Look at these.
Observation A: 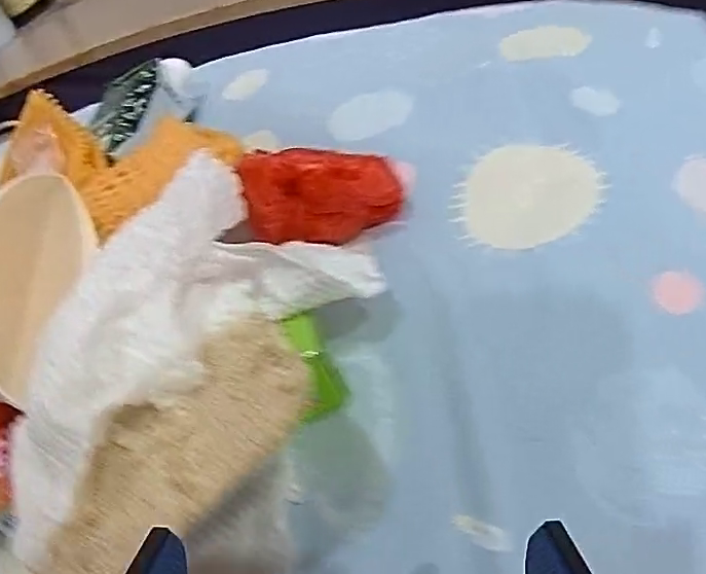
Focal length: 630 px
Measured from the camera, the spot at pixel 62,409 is 164 millimeters away.
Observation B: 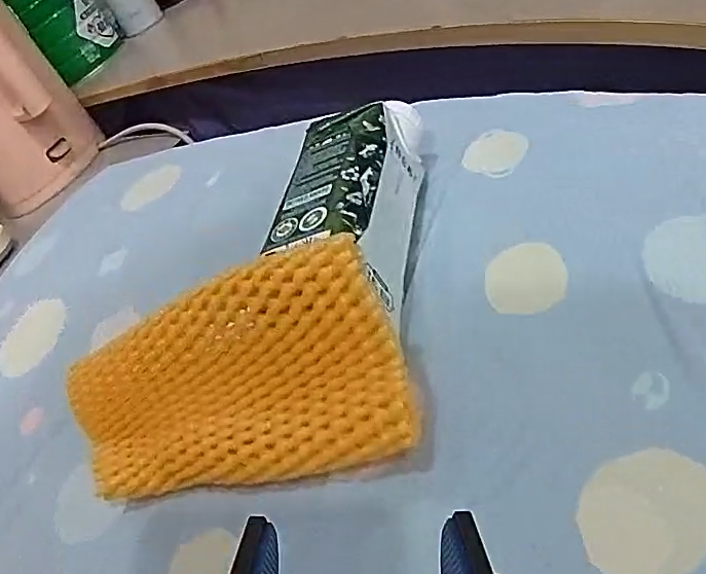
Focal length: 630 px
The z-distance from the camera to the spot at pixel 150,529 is 227 millimeters.
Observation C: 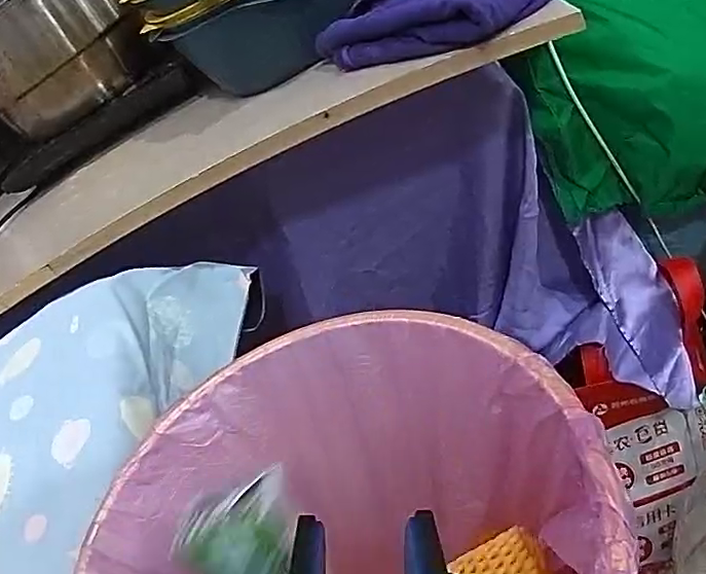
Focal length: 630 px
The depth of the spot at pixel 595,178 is 634 millimeters.
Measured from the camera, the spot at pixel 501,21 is 436 millimeters away.
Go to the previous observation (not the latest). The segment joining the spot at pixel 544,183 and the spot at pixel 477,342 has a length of 91 millimeters.
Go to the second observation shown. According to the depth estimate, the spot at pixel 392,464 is 209 millimeters from the camera.
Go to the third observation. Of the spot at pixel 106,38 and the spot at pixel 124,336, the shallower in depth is the spot at pixel 124,336.
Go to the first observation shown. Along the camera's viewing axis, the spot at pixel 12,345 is 183 millimeters out.
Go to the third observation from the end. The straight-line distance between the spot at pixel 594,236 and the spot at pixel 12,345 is 213 millimeters.
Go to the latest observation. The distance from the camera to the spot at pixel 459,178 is 637 millimeters.
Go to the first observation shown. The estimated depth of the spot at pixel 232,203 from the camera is 217 millimeters.
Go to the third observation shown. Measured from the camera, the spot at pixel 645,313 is 648 millimeters away.
